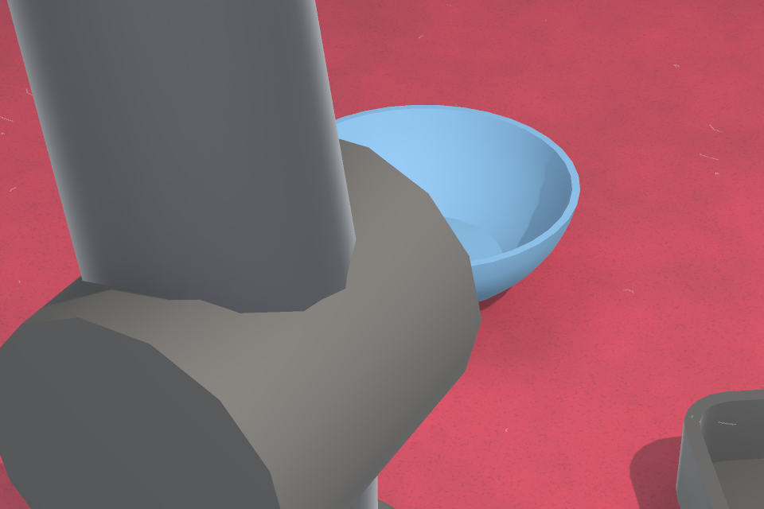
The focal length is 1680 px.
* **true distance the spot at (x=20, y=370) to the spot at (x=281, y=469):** 2.7 inches
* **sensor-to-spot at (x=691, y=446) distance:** 20.9 inches
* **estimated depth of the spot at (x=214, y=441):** 14.4 inches
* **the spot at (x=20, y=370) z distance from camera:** 15.3 inches
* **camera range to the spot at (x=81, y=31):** 13.6 inches
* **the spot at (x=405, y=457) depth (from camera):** 22.5 inches
